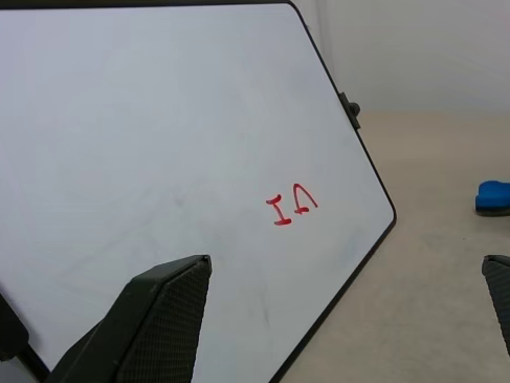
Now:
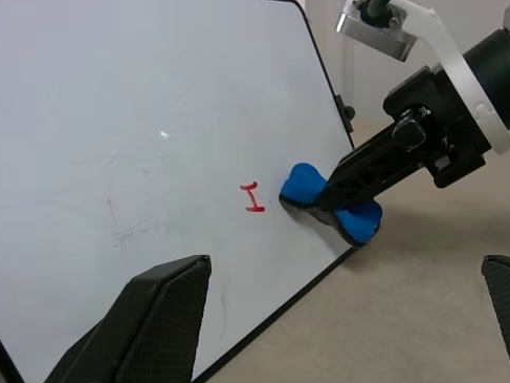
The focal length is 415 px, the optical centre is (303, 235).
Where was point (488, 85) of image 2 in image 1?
moved
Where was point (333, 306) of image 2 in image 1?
[375, 305]
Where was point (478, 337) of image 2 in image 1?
hidden
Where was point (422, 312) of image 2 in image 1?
[464, 300]
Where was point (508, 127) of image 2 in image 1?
moved
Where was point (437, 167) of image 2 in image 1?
moved
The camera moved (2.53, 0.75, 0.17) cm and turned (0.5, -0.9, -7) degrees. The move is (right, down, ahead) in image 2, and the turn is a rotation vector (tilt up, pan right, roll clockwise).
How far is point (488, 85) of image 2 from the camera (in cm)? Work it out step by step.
Match in image 1: it moved, so can't triangulate
Depth ≈ 20.6 cm
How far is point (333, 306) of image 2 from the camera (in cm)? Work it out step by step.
Match in image 1: (375, 305)
Lens distortion: small
Corrected for the turn = (375, 305) rotated by (-0.5, 0.9, 7) degrees = (372, 318)
Parallax in x = 372 - 333 = 39 px
Pixels from centre = 372 - 303 = 69 px
Depth = (focal length * move right - pixels from centre * move ahead) / parallax = (415 * 2.53 - 69 * 0.17) / 39 = (1049.95 - 11.73) / 39 = 1038.22 / 39 = 26.6 cm
